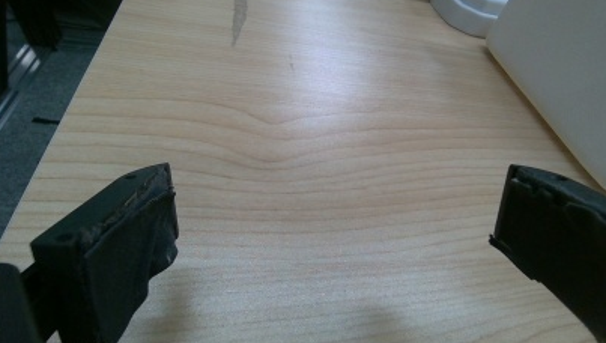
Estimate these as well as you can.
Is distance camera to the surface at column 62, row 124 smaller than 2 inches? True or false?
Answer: false
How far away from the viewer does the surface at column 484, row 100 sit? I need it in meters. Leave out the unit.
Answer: 0.208
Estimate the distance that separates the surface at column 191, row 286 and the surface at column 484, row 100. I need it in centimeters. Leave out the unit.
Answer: 20.2
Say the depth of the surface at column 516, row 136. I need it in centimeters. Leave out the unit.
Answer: 19.0
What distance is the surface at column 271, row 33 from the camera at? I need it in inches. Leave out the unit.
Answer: 8.1
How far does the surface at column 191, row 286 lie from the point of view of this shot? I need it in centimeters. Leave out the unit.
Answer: 10.2
